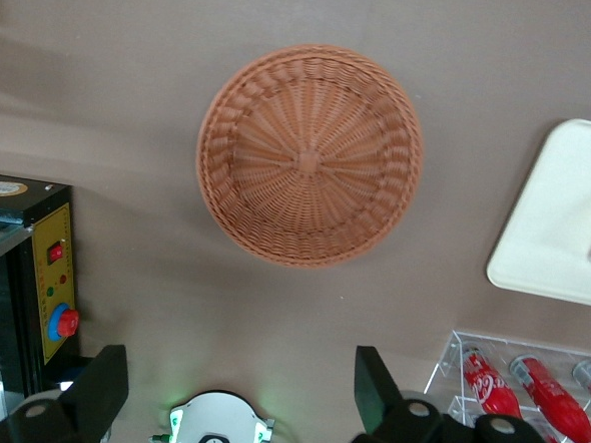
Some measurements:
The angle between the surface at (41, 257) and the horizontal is 88°.
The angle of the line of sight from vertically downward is 21°.
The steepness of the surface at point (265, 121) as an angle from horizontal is 1°.
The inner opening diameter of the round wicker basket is 10.8 inches.
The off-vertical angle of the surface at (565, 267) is 90°.
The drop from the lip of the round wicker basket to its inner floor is 1.8 inches.
